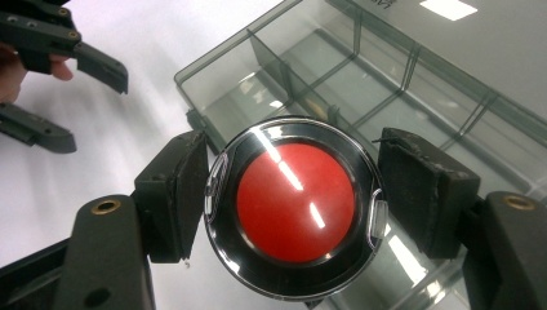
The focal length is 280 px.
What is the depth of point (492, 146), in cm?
16.8
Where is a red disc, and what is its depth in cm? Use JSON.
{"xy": [294, 190], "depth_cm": 8.5}
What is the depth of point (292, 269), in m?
0.082
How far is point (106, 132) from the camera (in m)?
0.250
